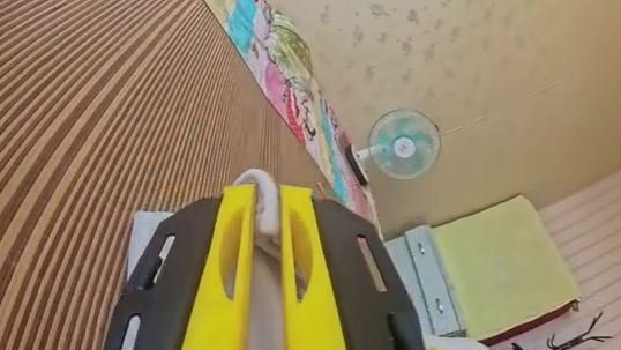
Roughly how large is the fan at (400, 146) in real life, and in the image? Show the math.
Physical size: about 36.6 cm
Endpoints: (371, 128), (431, 166)
Apparent size = sqrt((431 - 371)^2 + (166 - 128)^2) = 71 px
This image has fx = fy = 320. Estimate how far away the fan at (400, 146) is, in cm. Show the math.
Distance = focal length * physical size / apparent size = 320 * 36.6 / 71 = 165.0 cm
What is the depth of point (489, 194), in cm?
224.8
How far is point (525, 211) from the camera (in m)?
2.124
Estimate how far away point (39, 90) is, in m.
0.237
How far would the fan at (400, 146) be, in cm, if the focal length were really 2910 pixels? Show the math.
Distance = focal length * physical size / apparent size = 2910 * 36.6 / 71 = 1500.1 cm
